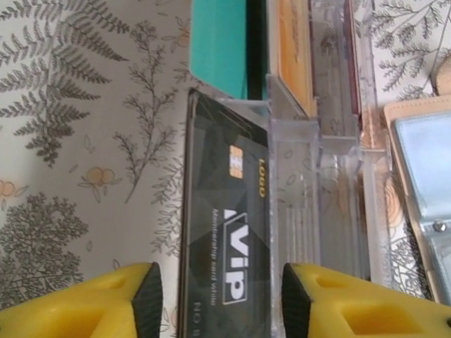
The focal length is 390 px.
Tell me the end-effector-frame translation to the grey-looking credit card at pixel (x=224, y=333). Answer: 1 mm to the right, 35 mm down, 12 mm forward
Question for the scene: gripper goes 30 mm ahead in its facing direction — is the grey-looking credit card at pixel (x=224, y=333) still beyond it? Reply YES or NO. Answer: NO
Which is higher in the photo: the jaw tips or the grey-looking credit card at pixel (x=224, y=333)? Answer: the jaw tips
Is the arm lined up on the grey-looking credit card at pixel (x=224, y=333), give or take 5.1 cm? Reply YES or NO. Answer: YES
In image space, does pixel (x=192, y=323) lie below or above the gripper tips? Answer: below
